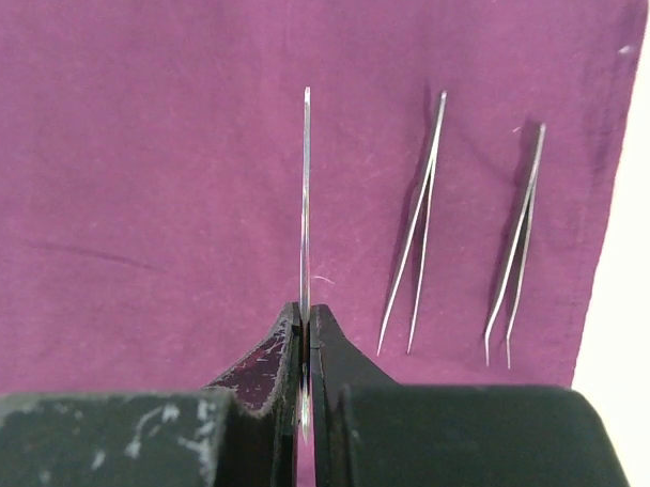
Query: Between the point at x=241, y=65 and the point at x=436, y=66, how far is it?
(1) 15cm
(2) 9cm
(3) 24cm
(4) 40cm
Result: (2)
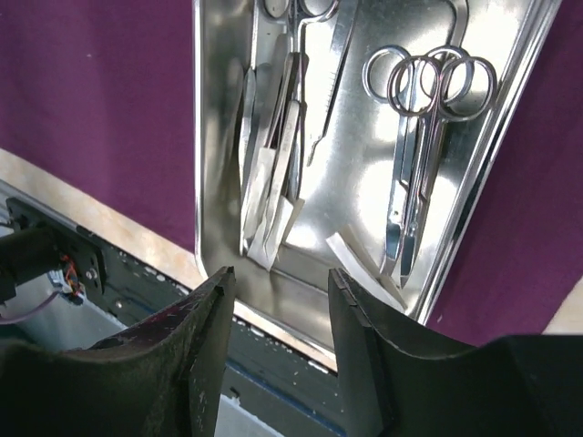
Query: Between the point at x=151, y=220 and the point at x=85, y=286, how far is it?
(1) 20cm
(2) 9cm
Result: (1)
